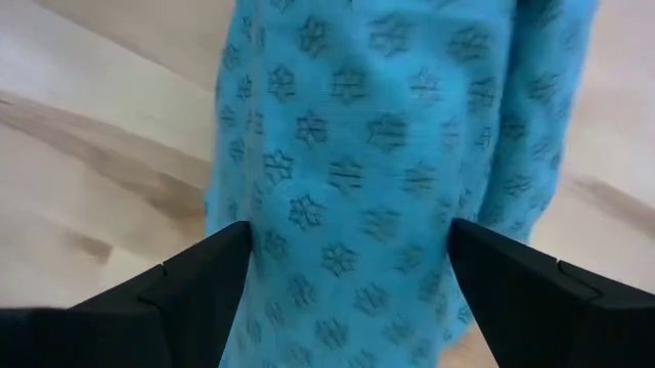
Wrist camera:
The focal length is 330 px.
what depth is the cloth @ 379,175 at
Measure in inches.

3.4 inches, roughly.

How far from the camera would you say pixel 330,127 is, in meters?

Its depth is about 0.087 meters.

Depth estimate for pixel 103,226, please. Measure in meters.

Roughly 0.159 meters.

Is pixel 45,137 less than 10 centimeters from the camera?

No

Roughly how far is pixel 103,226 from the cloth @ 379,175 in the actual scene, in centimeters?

Roughly 14.3 centimeters in a straight line.

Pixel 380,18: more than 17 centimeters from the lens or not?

No

